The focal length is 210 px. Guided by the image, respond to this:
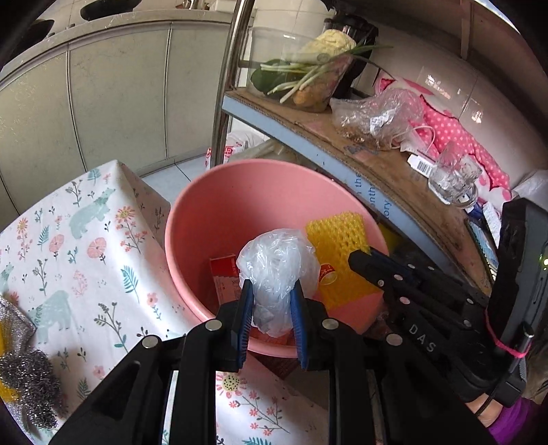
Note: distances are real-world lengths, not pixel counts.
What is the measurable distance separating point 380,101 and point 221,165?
26.4cm

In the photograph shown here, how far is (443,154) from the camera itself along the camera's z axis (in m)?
0.240

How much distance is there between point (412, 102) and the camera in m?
0.214

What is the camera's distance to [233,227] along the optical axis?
0.949 ft

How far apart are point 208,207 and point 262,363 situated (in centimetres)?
27.1

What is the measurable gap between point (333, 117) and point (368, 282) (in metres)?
0.274

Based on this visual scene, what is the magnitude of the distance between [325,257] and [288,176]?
0.135 m

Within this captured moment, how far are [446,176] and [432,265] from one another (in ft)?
0.469

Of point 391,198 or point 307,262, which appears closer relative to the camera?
point 307,262

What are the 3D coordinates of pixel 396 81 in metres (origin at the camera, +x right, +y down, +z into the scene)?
(0.327, -0.400, 0.378)

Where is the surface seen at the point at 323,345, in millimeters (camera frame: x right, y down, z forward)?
(19, 42, 69)

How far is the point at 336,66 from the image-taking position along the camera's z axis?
298 mm

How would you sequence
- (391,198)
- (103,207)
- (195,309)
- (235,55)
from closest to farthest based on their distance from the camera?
(195,309)
(103,207)
(391,198)
(235,55)

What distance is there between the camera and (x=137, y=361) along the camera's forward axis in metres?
0.050

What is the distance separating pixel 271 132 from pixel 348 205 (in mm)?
205

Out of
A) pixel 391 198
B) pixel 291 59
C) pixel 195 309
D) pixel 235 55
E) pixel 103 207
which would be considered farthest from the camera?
pixel 235 55

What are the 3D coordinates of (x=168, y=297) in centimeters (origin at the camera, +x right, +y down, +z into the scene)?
(-7.2, 4.5, 12.9)

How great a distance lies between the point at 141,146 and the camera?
727mm

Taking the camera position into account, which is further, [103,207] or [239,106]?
[239,106]

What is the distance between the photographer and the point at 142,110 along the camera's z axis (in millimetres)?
615

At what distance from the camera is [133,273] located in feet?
0.435

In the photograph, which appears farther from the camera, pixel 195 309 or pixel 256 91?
pixel 256 91

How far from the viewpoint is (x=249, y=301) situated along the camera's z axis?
96 mm
